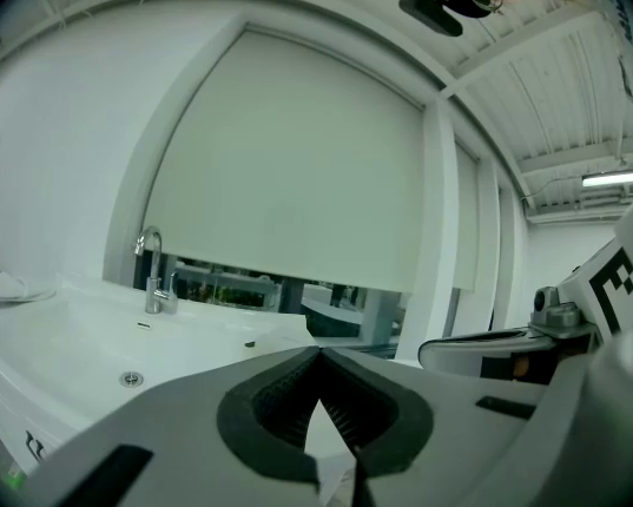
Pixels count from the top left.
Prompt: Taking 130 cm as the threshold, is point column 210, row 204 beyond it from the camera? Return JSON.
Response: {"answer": false}

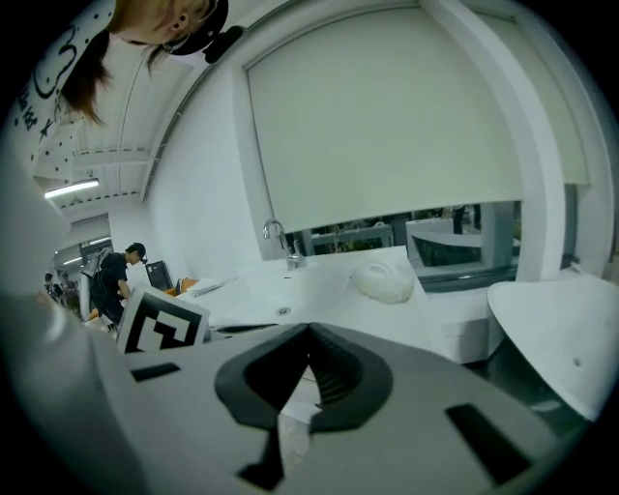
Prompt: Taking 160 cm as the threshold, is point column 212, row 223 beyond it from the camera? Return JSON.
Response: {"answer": false}

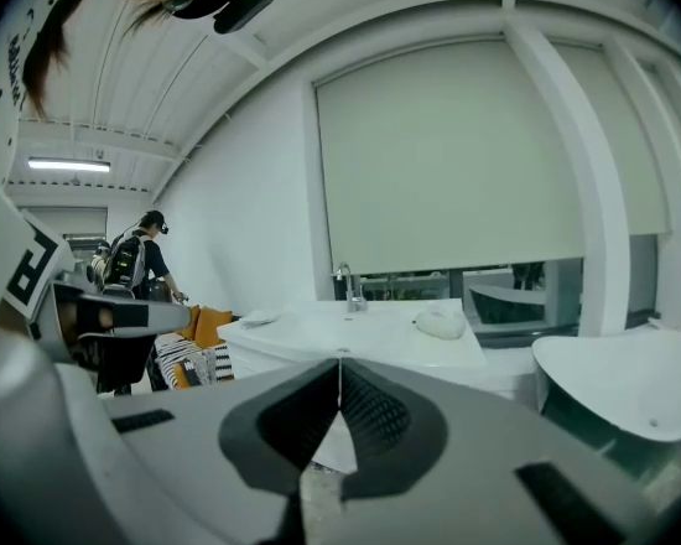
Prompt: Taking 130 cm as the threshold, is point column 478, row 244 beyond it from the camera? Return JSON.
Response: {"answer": false}

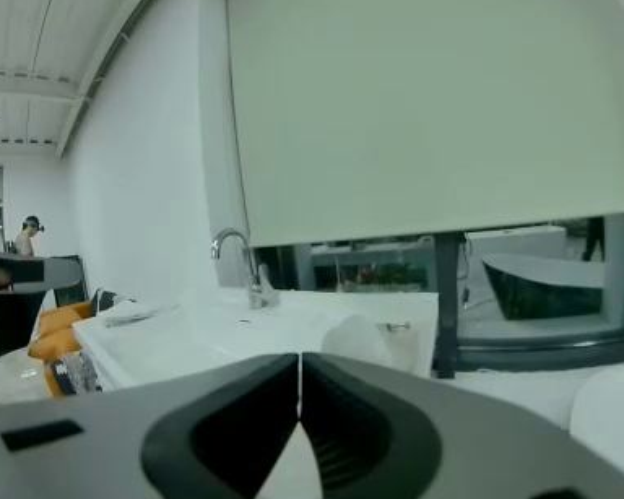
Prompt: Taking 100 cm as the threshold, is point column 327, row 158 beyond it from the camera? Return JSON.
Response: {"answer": false}

